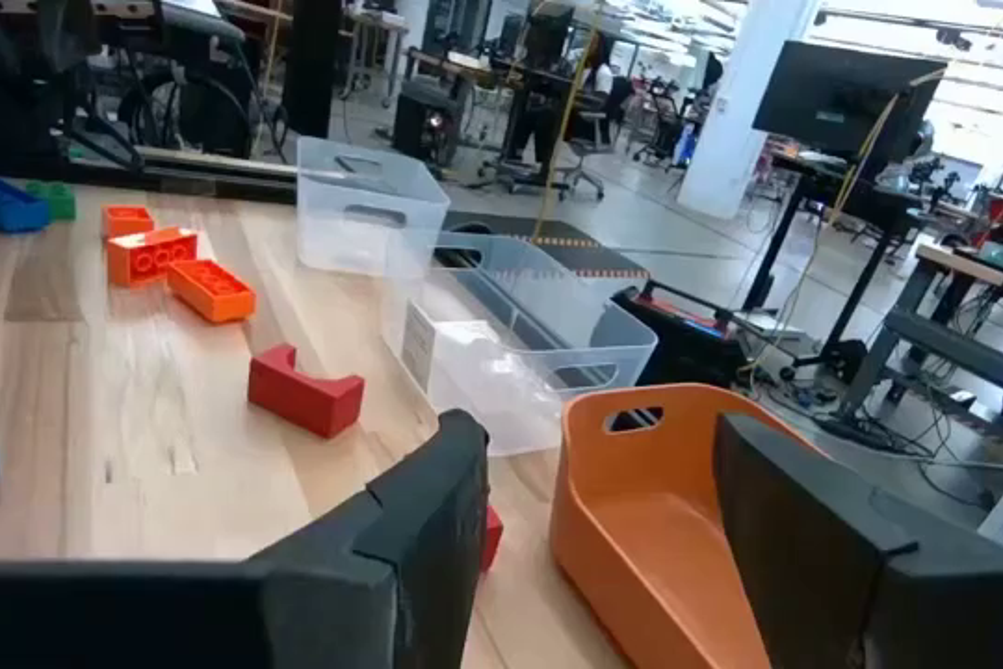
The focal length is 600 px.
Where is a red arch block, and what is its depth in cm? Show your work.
Pixel: (318, 402)
Edges: (251, 365), (358, 414)
Size in pixels = √((358 − 251)² + (414 − 365)²) = 118 px
Actual size ≈ 6.8 cm
Distance = focal length × actual size / size in pixels = 600 × 6.8 / 118 = 34.6 cm
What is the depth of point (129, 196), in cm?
59.1
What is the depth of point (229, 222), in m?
0.600
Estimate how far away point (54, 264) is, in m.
0.437
